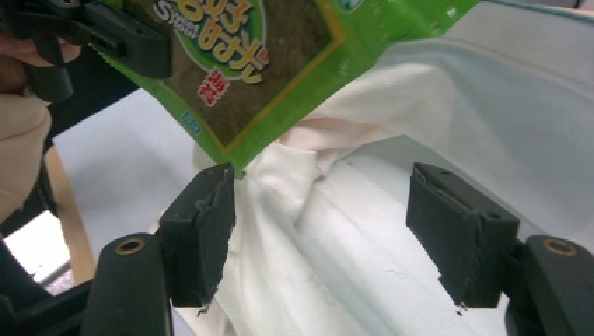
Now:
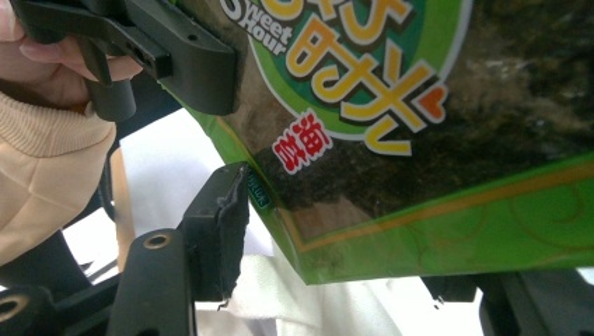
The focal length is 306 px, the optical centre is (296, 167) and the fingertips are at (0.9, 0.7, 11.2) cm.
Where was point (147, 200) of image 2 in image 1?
[89, 188]
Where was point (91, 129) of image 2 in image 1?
[31, 112]
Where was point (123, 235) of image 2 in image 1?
[70, 227]
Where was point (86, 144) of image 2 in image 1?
[25, 128]
